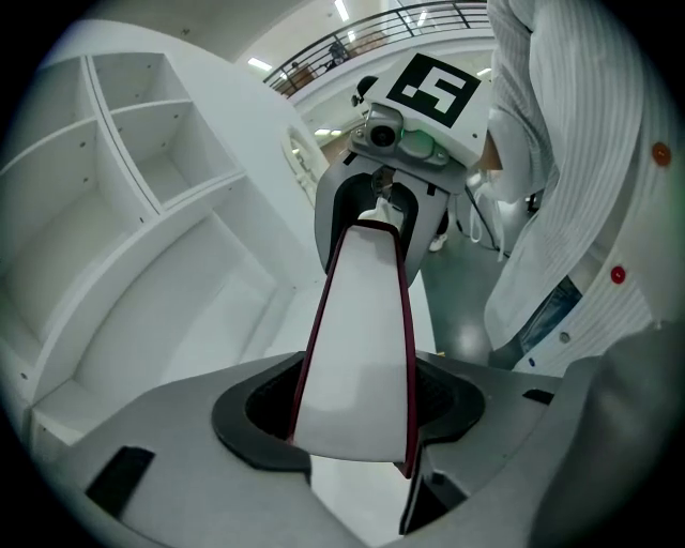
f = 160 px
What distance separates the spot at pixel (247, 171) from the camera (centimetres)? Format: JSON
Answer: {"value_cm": 40.7}
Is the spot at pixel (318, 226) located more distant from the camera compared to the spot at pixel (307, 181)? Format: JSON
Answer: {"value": false}
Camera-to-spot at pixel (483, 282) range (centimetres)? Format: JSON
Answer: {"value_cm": 127.2}
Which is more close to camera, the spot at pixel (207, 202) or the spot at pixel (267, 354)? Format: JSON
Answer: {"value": "spot at pixel (207, 202)"}
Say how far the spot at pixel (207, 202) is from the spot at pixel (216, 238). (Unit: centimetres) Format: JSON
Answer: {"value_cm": 20.0}
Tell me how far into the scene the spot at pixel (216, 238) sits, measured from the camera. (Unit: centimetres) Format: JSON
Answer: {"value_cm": 51.5}
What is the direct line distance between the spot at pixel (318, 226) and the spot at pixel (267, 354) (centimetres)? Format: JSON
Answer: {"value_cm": 62.2}
